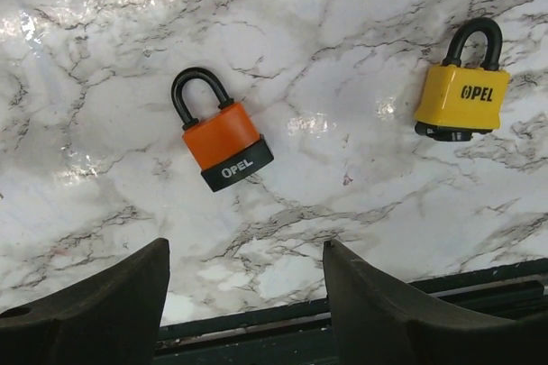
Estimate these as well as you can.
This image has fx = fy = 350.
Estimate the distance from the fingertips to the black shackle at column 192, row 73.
About 11.7 cm straight-line.
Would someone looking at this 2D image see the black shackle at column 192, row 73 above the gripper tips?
Yes.
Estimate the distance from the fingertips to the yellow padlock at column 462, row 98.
About 15.8 cm straight-line.
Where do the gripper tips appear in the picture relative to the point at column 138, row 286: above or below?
The gripper tips appear above the point at column 138, row 286 in the picture.
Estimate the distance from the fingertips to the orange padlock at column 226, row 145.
About 8.5 cm straight-line.
